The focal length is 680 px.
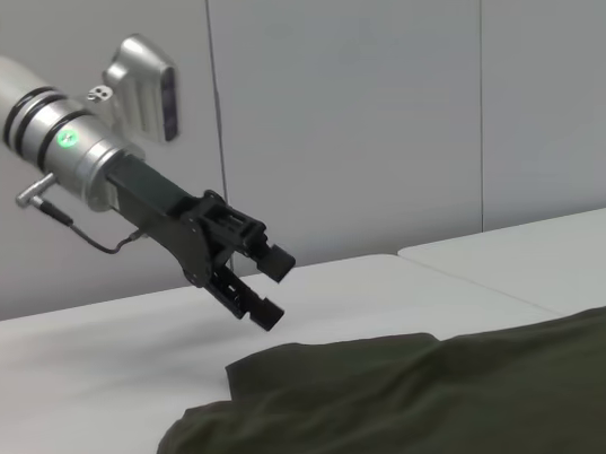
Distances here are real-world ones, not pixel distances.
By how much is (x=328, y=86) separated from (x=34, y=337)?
474mm

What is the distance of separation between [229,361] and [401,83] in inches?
20.19

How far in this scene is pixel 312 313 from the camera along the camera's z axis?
702 millimetres

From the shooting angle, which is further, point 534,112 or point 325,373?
point 534,112

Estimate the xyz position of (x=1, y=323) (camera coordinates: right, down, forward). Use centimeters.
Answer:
(-31.8, 10.2, 73.5)

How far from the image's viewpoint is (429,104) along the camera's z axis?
0.970 metres

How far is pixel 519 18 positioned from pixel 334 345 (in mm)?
640

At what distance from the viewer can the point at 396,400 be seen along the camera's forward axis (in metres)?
0.478

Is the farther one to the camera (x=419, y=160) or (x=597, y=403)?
(x=419, y=160)

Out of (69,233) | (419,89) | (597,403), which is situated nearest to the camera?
(597,403)

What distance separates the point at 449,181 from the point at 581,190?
252 mm

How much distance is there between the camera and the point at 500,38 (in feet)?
3.258

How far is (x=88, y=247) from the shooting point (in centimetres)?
82.9

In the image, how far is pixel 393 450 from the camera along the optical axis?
0.417 m

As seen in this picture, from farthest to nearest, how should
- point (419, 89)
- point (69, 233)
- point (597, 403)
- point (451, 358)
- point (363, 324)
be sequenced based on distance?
point (419, 89) > point (69, 233) > point (363, 324) > point (451, 358) > point (597, 403)

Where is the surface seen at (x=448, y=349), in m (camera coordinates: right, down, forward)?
(0.115, 0.097, 0.544)

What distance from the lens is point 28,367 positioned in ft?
2.004

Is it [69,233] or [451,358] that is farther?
[69,233]

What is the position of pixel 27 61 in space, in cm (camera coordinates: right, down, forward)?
(-30.5, -18.3, 76.5)

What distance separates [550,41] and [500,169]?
0.205 meters

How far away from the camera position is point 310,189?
3.030ft

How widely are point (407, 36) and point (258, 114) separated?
239mm

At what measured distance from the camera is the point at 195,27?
82.5 centimetres
